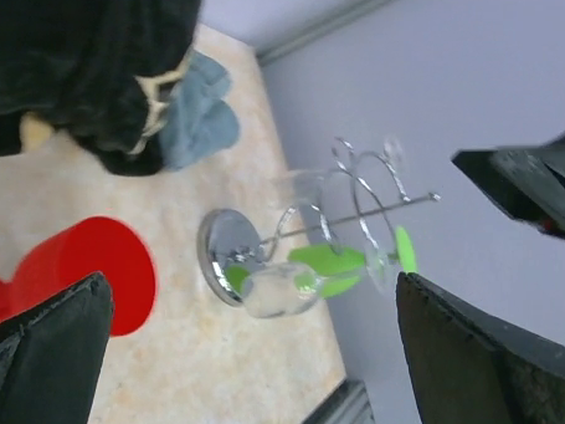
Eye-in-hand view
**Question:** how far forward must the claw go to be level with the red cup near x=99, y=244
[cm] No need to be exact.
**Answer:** 11 centimetres

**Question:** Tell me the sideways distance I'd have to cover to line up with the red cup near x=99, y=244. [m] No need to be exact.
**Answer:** 0.10 metres to the left

